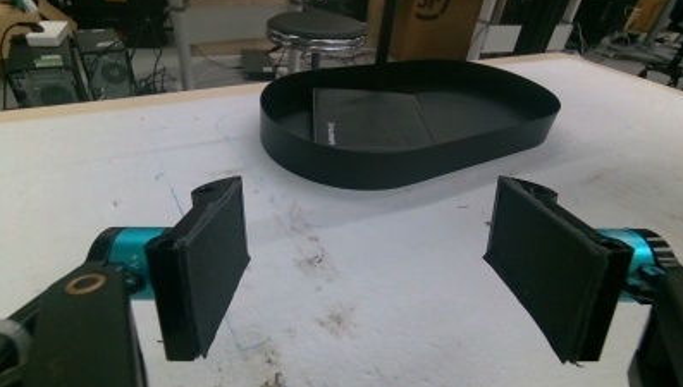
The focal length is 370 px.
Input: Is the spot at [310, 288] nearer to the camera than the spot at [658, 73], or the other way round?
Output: The spot at [310, 288]
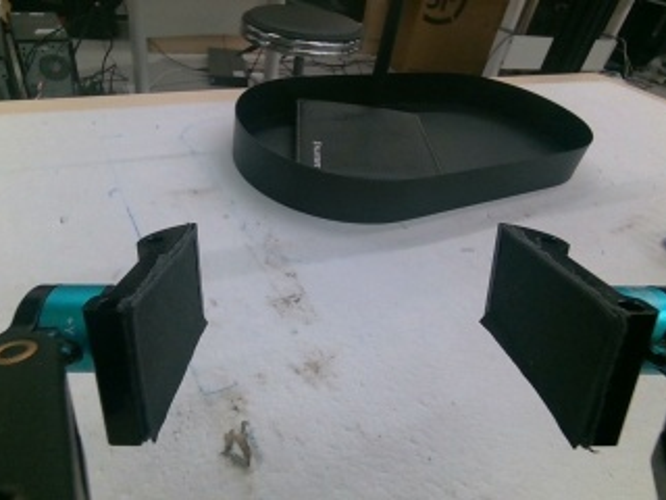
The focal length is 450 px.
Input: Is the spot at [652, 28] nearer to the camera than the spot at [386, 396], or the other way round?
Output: The spot at [386, 396]
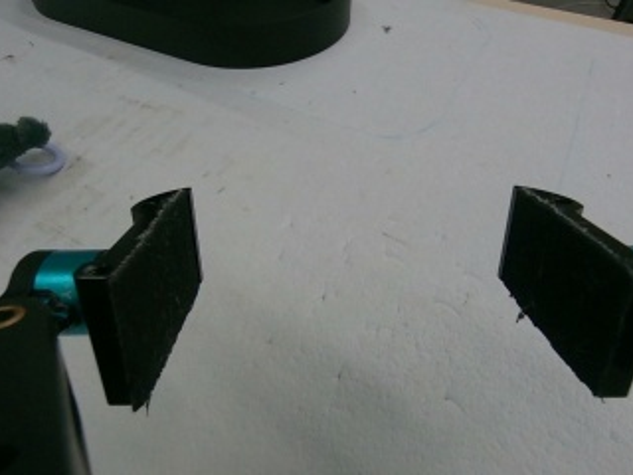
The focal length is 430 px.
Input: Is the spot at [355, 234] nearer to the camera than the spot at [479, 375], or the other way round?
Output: The spot at [479, 375]
